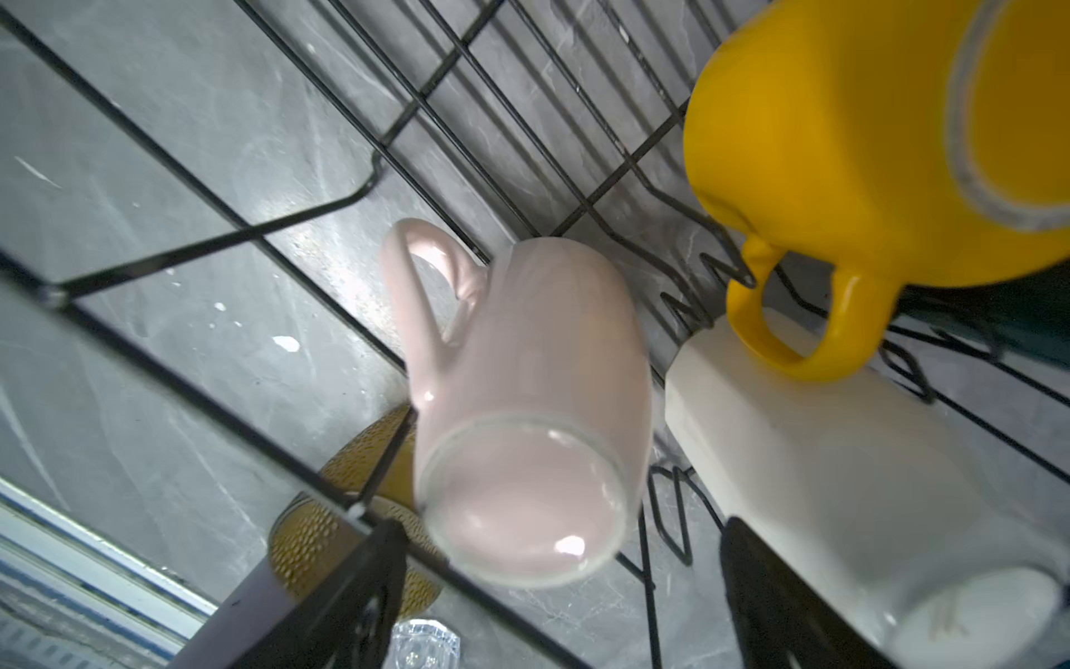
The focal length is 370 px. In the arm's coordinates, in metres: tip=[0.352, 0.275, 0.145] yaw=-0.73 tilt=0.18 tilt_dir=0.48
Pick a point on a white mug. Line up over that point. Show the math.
White mug: at (840, 464)
Spot straight below the gripper: (554, 539)
Gap right in the image ≈ 0.082 m
Gap up in the image ≈ 0.010 m
Image right, in the arm's axes = (cos(yaw), sin(yaw)) = (cos(-0.73), sin(-0.73)) = (0.745, -0.667)
Image up, in the arm's axes = (-sin(yaw), cos(yaw)) = (0.667, 0.745)
Move = gap right × image right + gap up × image up = 0.082 × (0.745, -0.667) + 0.010 × (0.667, 0.745) = (0.068, -0.047) m
Target = tip + move = (0.352, 0.275) + (0.068, -0.047) = (0.420, 0.228) m
Distance to move = √(0.068² + (-0.047)²) = 0.083 m
Already lined up (within 0.02 m)? 0.083 ≥ 0.02, so no
